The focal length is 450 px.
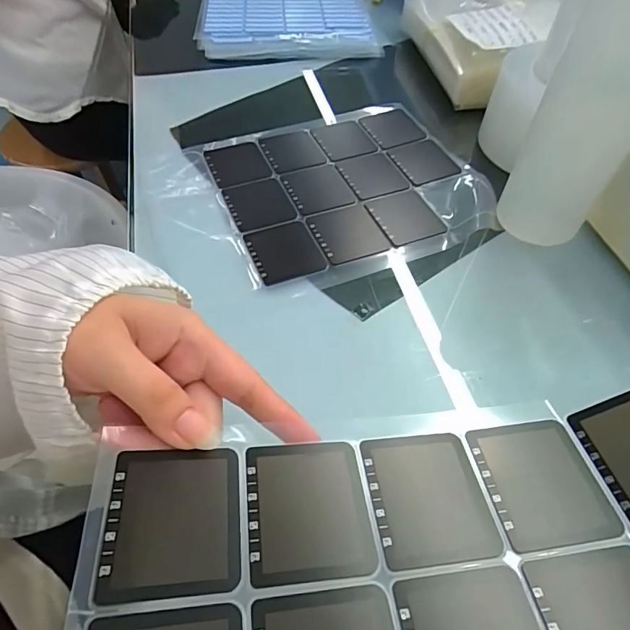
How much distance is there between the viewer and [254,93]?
0.484 meters

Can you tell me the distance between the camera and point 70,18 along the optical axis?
2.506ft

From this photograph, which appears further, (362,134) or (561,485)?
(362,134)

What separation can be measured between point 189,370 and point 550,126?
282 millimetres

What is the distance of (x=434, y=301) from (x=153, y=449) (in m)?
0.346

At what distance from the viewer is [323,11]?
786 mm

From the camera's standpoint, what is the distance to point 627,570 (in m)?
0.177

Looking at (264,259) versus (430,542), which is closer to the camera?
(430,542)

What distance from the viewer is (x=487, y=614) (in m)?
0.166

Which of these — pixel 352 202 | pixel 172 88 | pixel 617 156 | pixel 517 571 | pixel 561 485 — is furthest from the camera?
pixel 172 88

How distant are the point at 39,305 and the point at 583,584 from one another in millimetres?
247

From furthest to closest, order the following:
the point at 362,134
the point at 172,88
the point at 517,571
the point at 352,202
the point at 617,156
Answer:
the point at 172,88 → the point at 362,134 → the point at 352,202 → the point at 617,156 → the point at 517,571

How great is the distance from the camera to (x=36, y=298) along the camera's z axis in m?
0.193

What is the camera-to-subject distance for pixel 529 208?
1.136ft

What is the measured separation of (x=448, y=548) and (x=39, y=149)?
5.135 ft

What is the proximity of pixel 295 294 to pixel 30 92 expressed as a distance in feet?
2.407

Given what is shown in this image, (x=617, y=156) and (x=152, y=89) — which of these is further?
(x=152, y=89)

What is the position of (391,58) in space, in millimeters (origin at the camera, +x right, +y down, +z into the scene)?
(100, -333, 583)

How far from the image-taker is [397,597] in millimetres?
168

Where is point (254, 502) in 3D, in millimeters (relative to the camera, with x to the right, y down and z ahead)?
(-25, 77, 185)

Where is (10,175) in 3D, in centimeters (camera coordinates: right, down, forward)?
(-46.8, -21.5, 69.0)

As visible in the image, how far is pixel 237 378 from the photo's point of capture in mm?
207

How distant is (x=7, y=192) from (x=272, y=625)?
29.56 inches
